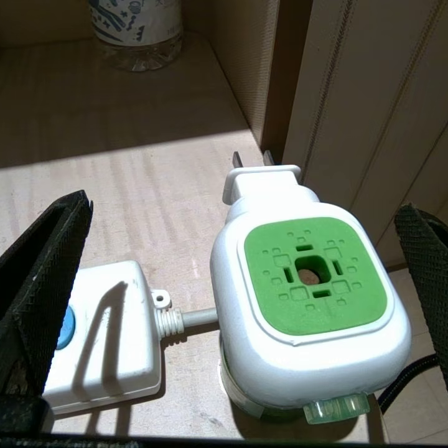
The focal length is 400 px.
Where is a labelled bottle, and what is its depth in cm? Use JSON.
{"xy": [136, 23], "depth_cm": 28.6}
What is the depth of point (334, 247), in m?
0.120
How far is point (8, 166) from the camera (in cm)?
25.8
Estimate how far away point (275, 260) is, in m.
0.117
